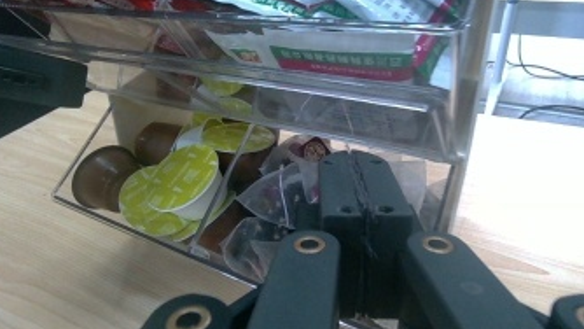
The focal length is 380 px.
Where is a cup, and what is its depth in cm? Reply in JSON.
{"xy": [109, 165], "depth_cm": 27.9}
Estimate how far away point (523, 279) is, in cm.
27.1
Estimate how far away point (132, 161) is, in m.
0.290
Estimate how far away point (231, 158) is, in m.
0.259
